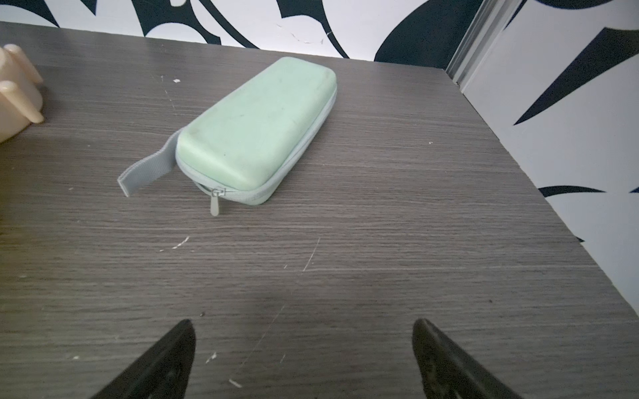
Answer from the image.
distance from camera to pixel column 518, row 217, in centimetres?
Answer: Roughly 20.5 cm.
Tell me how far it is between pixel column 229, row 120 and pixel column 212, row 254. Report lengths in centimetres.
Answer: Looks like 9.4 cm.
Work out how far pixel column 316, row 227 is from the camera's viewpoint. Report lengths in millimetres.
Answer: Around 171 mm.
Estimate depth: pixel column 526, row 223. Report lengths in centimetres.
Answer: Depth: 20.2 cm.
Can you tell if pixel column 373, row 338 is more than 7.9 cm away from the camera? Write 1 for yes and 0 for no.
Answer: 1
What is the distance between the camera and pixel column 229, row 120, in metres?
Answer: Maybe 0.172 m.
